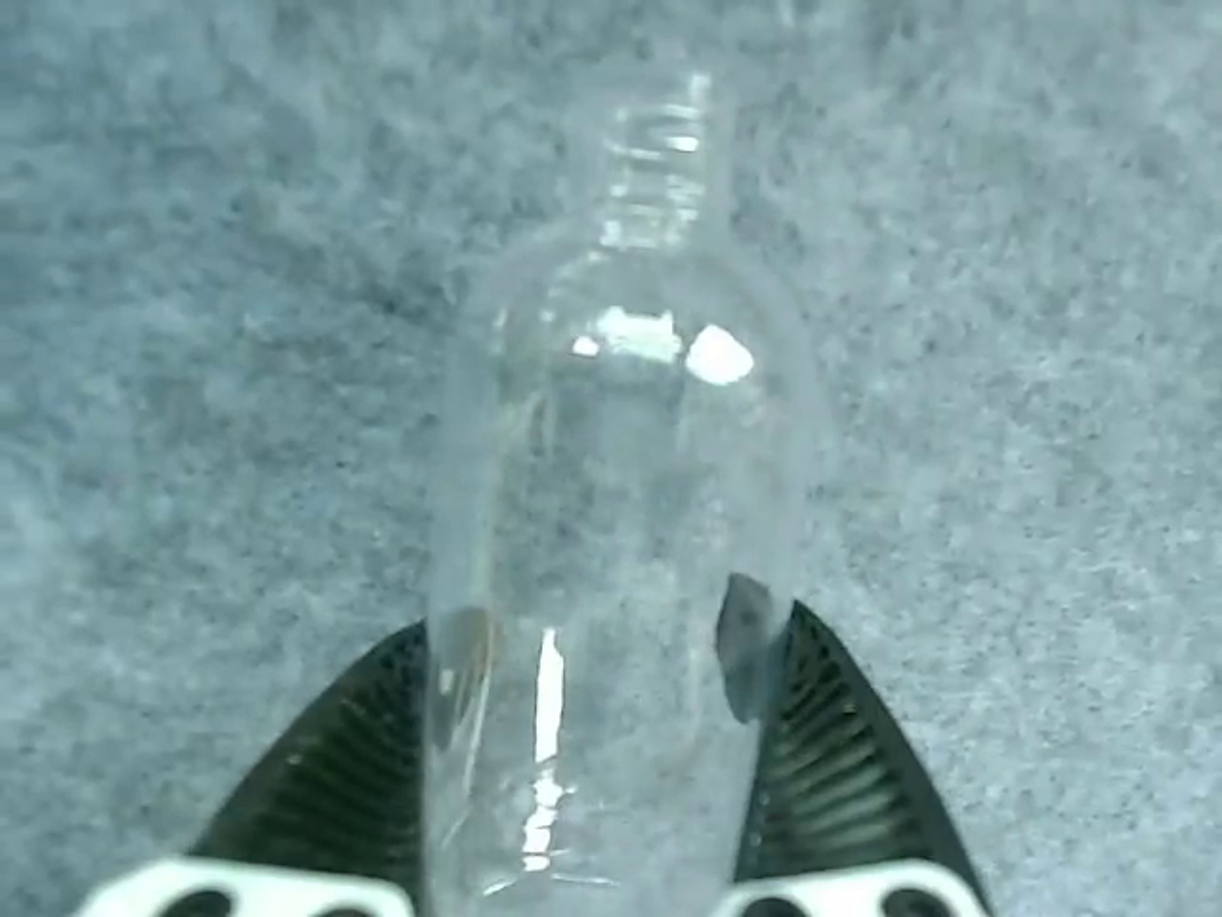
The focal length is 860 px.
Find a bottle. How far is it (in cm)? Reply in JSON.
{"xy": [625, 453], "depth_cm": 11.2}
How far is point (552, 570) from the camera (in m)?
0.114
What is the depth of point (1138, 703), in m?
0.156
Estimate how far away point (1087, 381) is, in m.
0.137
